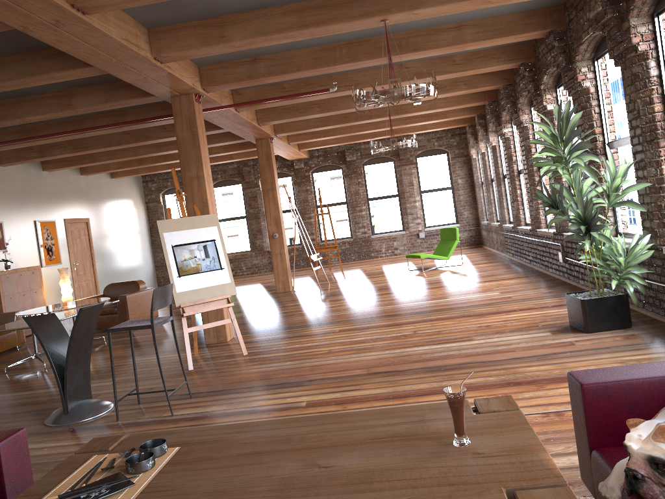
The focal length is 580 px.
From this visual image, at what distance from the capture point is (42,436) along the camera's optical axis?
4.34 m

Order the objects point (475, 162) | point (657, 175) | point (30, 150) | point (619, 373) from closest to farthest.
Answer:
point (619, 373), point (657, 175), point (30, 150), point (475, 162)

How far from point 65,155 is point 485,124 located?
8440mm

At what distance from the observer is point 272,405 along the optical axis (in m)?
4.34

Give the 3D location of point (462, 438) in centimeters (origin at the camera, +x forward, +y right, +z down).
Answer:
(185, 42, 69)

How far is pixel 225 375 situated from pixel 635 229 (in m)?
4.41

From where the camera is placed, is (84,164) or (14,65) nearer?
(14,65)

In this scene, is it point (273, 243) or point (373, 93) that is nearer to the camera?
point (373, 93)

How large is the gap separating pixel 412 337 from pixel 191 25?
379cm

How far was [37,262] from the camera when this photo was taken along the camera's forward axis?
11.4 metres

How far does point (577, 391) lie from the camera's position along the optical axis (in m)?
2.18

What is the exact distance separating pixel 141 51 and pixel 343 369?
346 centimetres

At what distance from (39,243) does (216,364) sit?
7.27m

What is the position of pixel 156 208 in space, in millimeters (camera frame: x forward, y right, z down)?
(16727, -5127, -407)

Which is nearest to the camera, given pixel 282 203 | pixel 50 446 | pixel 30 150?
pixel 50 446

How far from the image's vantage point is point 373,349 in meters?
5.66

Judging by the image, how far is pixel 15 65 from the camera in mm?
5714

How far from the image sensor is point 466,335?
18.7ft

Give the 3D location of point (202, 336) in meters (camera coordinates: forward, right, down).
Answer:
(7.68, -1.73, 1.52)

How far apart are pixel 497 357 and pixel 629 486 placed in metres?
3.16

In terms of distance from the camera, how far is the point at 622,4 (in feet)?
16.7

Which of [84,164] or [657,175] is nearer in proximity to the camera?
[657,175]

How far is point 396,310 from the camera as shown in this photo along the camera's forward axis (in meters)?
7.67
